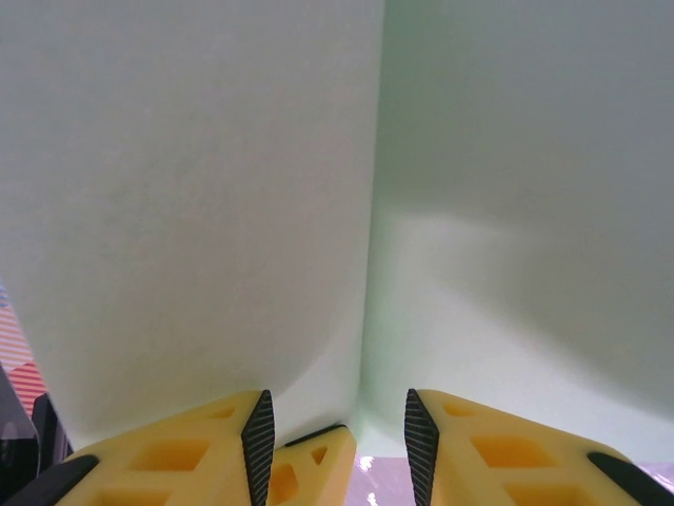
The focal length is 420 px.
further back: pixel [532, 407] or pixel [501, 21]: Pixel [532, 407]
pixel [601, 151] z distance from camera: 7.8 centimetres
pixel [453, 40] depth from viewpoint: 8.8 centimetres
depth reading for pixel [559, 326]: 9.8 centimetres
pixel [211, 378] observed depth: 9.5 centimetres
